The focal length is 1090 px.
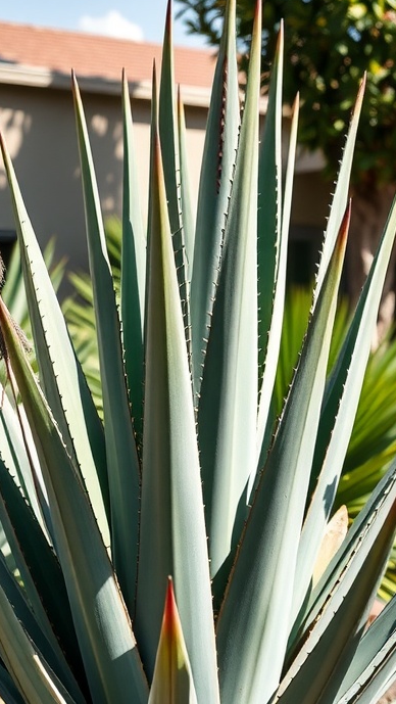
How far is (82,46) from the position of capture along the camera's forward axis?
13.7 m

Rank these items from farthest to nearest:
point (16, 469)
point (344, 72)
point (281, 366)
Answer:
point (344, 72)
point (281, 366)
point (16, 469)

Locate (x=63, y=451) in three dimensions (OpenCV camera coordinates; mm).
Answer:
(-257, 189, 2074)

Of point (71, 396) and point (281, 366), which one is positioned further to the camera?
point (281, 366)

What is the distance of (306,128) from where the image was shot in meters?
7.40

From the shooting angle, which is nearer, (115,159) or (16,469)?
(16,469)

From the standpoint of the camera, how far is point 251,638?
7.24ft

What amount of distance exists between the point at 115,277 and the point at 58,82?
255 cm

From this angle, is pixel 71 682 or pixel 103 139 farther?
pixel 103 139

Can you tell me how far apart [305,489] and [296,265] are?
8.11 metres

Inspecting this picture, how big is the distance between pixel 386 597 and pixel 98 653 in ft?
9.72

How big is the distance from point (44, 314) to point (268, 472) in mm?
621

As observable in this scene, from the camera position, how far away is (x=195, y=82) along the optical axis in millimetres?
12974

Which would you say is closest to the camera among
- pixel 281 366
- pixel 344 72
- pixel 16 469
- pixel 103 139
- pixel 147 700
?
pixel 147 700

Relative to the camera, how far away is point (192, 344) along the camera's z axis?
2.53 meters

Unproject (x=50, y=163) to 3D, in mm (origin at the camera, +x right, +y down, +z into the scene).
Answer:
(-1134, -1442, 8420)

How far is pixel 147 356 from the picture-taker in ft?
6.69

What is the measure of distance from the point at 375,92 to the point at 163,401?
551cm

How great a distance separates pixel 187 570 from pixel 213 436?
12.5 inches

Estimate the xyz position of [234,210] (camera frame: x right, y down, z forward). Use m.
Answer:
(0.08, -0.29, 2.27)

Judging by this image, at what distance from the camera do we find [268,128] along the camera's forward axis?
2.71 meters

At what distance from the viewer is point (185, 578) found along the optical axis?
212 centimetres

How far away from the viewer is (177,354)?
6.64 feet
